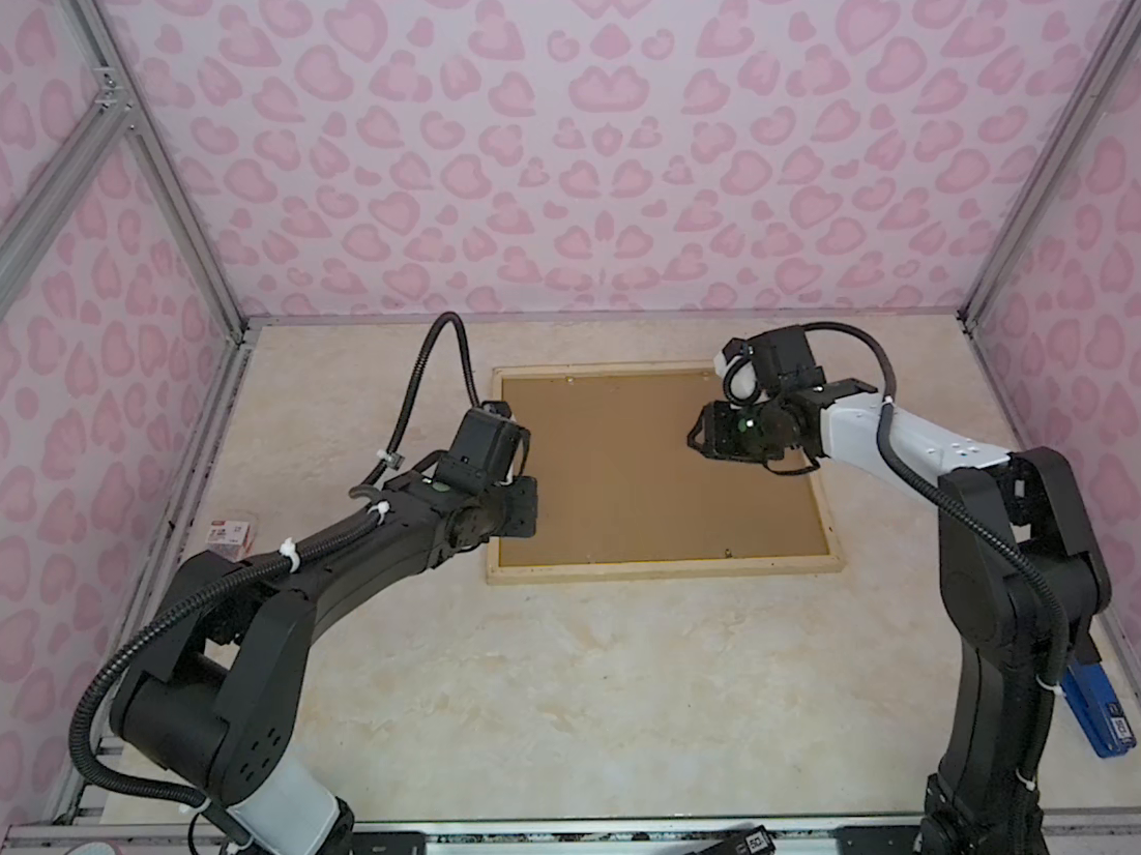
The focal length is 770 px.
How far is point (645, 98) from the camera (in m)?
0.99
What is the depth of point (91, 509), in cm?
91.8
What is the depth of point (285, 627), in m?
0.46
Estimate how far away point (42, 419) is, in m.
0.84
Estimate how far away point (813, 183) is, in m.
1.08
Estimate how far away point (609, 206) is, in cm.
111.1
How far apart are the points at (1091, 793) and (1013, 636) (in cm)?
44.5
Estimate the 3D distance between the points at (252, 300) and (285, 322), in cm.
6.4
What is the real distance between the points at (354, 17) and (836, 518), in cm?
85.0
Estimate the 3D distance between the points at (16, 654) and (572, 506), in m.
0.62
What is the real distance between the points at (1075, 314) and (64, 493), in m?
1.28
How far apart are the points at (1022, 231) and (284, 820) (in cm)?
115.4
